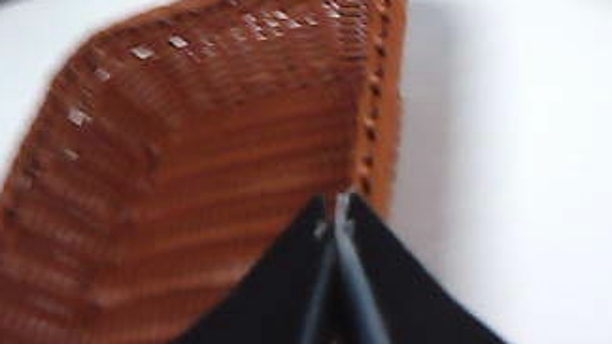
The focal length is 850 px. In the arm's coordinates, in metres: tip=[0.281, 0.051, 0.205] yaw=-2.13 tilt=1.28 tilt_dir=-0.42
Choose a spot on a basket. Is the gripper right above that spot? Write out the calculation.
Basket: pixel (191, 152)
Spot straight below the gripper: below the image
Offset right in the image ≈ -0.155 m
Offset up in the image ≈ 0.221 m
Image right, in the arm's axes = (cos(yaw), sin(yaw)) = (cos(-2.13), sin(-2.13)) = (-0.531, -0.848)
Image up, in the arm's axes = (-sin(yaw), cos(yaw)) = (0.848, -0.531)
Move = offset right × image right + offset up × image up = -0.155 × (-0.531, -0.848) + 0.221 × (0.848, -0.531) = (0.270, 0.014) m
New position = tip + move = (0.281, 0.051) + (0.270, 0.014) = (0.551, 0.065) m
Length of the move = √(0.270² + 0.014²) = 0.270 m
Lined up (within 0.02 m)? 0.270 ≥ 0.02, so no
